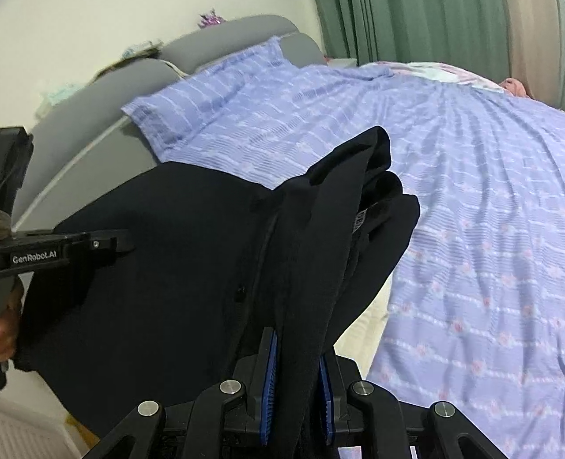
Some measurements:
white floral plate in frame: N
camera depth of the surface at [462, 168]: 48.8 cm
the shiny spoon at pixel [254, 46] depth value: not found
farther object (the surface at [359, 44] | the surface at [426, 427]): the surface at [359, 44]
